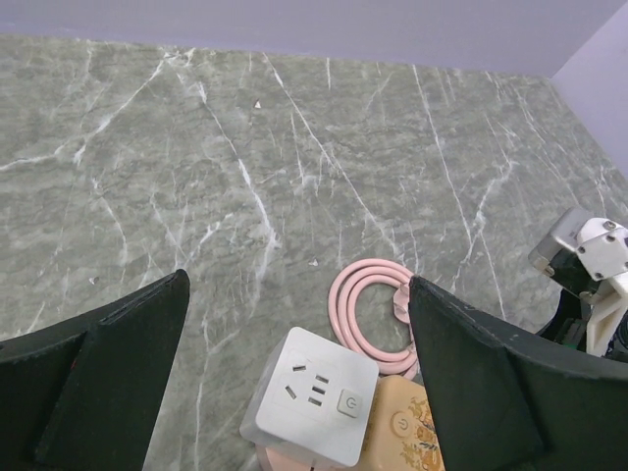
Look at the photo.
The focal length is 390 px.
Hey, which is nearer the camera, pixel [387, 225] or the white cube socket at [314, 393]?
white cube socket at [314, 393]
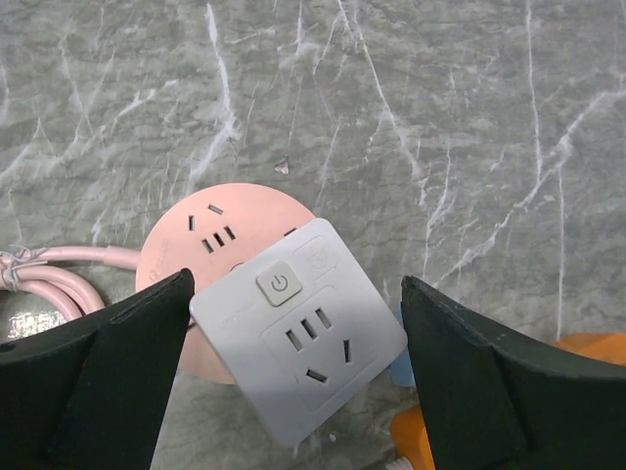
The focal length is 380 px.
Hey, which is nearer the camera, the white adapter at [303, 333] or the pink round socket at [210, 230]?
white adapter
